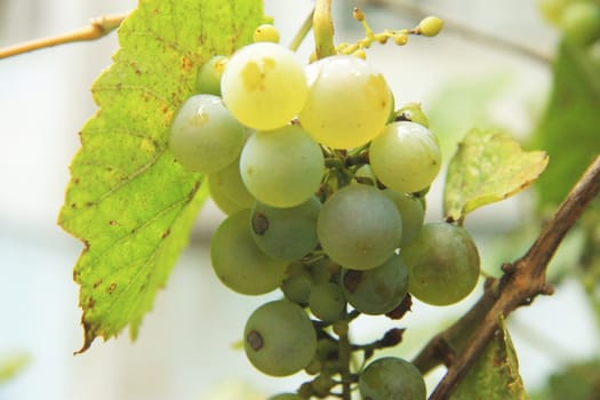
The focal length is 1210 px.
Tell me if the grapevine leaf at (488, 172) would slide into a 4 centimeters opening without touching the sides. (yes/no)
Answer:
Yes.
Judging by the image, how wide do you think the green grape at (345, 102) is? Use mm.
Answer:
16
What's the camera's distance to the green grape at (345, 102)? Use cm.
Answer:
21.3
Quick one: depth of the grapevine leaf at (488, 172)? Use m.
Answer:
0.266
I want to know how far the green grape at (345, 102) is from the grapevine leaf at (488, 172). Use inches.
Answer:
2.5
